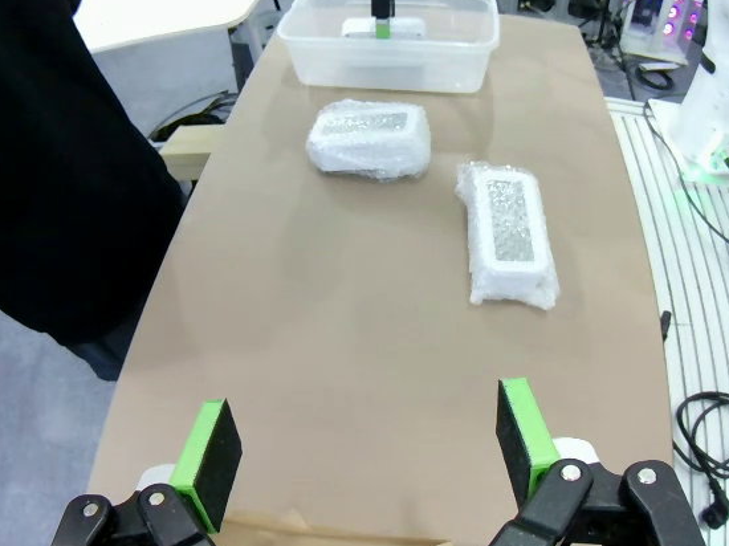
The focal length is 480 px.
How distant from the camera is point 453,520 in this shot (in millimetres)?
392

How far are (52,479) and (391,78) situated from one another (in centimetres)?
157.7

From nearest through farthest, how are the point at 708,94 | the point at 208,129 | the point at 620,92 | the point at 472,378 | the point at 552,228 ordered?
the point at 472,378, the point at 552,228, the point at 708,94, the point at 208,129, the point at 620,92

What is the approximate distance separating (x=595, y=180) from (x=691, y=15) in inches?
97.94

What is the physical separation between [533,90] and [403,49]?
0.23m

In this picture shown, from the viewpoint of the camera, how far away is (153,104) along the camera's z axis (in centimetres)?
225.4

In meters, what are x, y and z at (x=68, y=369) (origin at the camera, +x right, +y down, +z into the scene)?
(-1.063, 0.350, 1.485)

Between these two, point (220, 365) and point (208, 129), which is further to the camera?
point (208, 129)

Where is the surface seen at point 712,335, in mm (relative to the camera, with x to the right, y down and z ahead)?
(528, 98, 595)

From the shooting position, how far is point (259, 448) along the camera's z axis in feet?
1.44

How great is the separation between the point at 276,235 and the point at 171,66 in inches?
93.72

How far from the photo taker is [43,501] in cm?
122.9

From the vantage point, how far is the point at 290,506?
0.41 meters

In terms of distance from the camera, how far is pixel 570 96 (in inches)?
27.23

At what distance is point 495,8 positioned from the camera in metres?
0.66

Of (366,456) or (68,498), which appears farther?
(68,498)

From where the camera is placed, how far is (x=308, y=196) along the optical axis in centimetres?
60.5

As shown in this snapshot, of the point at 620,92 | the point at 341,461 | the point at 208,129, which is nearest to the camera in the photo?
the point at 341,461

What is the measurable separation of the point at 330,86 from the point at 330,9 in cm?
17.6

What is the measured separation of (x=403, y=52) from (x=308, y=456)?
0.53 meters

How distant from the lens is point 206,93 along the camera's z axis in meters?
2.24

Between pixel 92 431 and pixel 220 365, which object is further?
pixel 92 431

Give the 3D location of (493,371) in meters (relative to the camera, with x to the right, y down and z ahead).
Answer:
(0.130, 0.099, 0.466)
